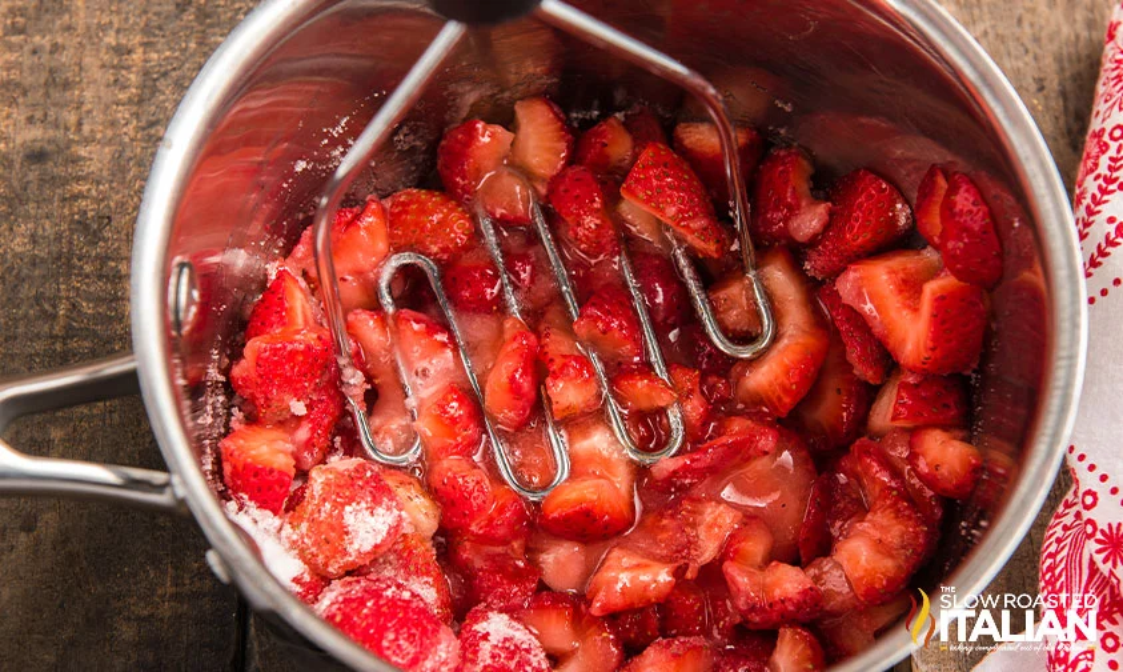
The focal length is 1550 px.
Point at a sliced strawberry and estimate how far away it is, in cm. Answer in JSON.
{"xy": [789, 342], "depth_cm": 32.0}
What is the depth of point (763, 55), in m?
0.316
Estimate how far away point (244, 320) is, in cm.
31.4
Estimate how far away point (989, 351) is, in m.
0.303
